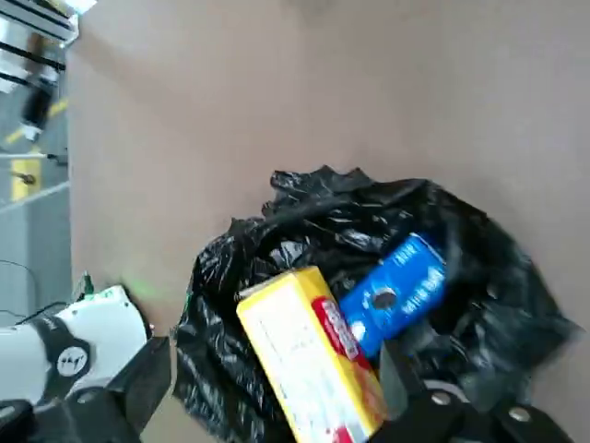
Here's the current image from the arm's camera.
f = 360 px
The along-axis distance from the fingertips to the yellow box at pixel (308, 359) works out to 0.15 meters.
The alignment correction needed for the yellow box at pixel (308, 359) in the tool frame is 0.02 meters right and 0.09 meters down.
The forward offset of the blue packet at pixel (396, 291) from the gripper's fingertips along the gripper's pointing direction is 0.15 meters.
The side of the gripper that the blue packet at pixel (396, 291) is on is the right.
